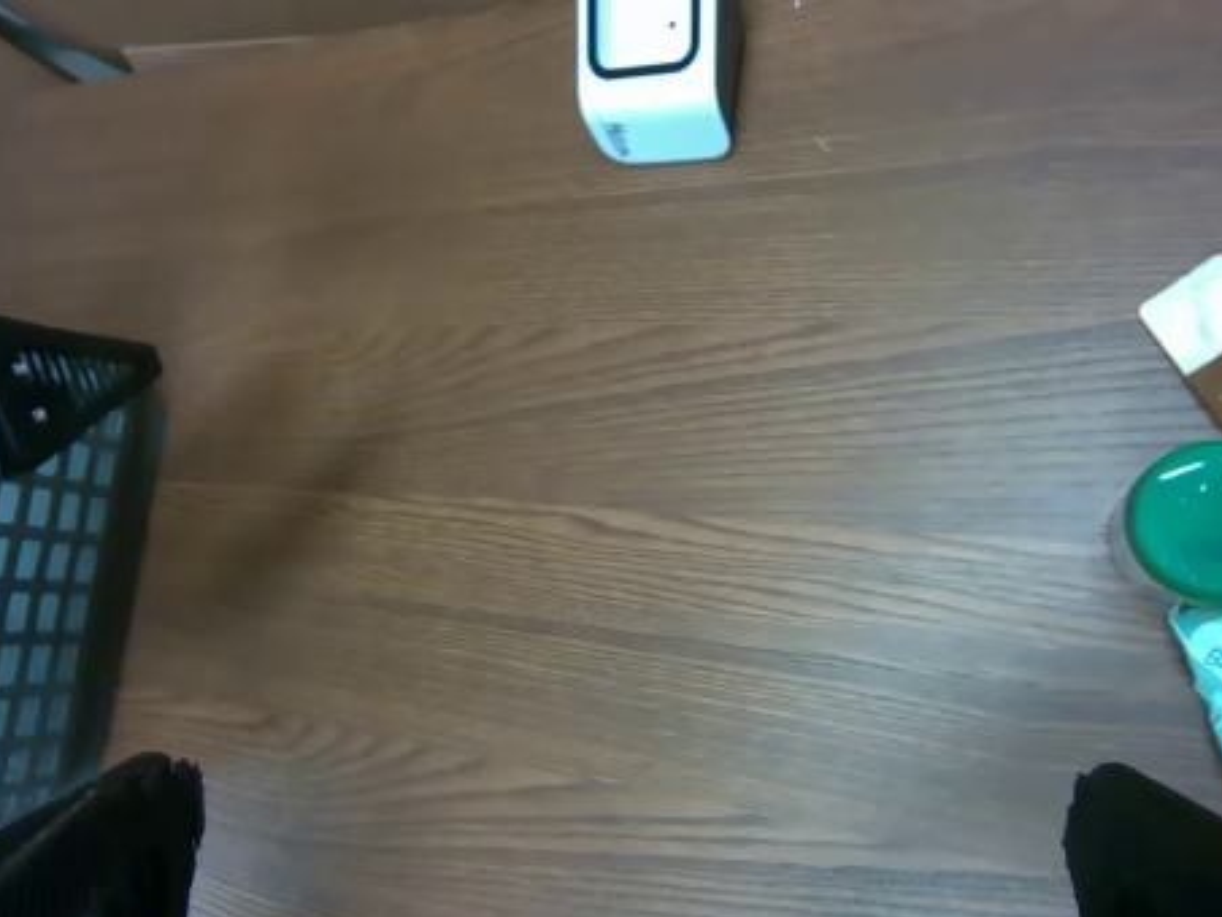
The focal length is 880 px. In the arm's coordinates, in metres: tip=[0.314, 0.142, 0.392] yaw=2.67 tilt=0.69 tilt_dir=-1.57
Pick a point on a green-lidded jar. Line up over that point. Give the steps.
Green-lidded jar: at (1215, 512)
Where the gripper would land: (922, 671)
Gap right in the picture: about 0.125 m
Gap up in the picture: about 0.068 m
Picture right, in the arm's axes = (cos(yaw), sin(yaw)) = (cos(2.67), sin(2.67)) = (-0.891, 0.454)
Picture up, in the arm's axes = (-sin(yaw), cos(yaw)) = (-0.454, -0.891)
Move = gap right * picture right + gap up * picture up = 0.125 * (-0.891, 0.454) + 0.068 * (-0.454, -0.891) = (-0.142, -0.004) m
Target = tip + move = (0.314, 0.142) + (-0.142, -0.004) = (0.172, 0.138) m
Length of the move = sqrt((-0.142)^2 + (-0.004)^2) = 0.142 m
Lined up already (within 0.02 m)? 0.142 >= 0.02, so no
